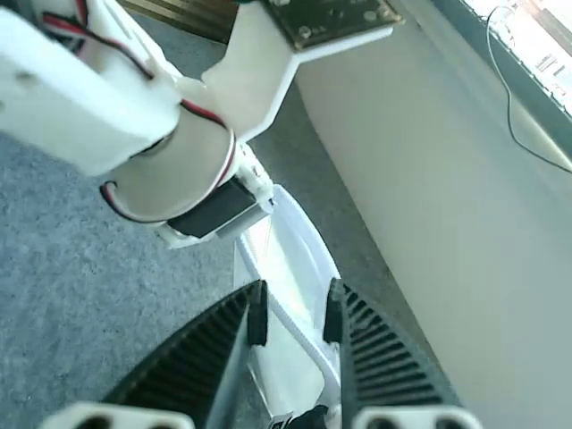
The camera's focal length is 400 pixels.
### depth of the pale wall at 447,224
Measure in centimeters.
51.3 cm

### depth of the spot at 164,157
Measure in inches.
5.7 in

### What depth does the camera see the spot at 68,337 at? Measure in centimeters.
30.3 cm

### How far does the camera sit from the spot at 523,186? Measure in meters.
0.439 m

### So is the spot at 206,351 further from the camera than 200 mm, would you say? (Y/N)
N

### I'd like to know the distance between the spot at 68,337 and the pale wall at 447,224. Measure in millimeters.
427 mm

